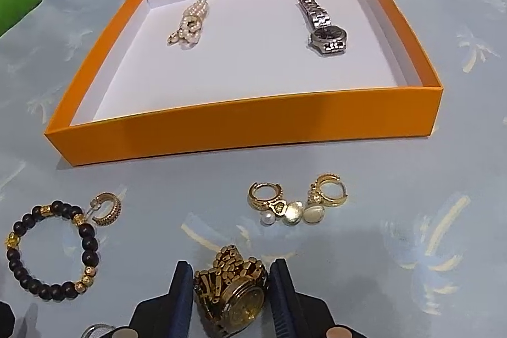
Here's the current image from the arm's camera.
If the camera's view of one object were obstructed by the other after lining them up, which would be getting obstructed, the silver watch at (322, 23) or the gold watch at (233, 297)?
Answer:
the silver watch
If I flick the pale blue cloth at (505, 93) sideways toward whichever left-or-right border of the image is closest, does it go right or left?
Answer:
right
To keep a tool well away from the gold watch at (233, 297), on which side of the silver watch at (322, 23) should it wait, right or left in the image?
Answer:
right
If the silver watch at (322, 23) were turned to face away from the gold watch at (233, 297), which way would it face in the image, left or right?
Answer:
right
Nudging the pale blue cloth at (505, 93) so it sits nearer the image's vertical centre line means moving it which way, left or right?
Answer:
left
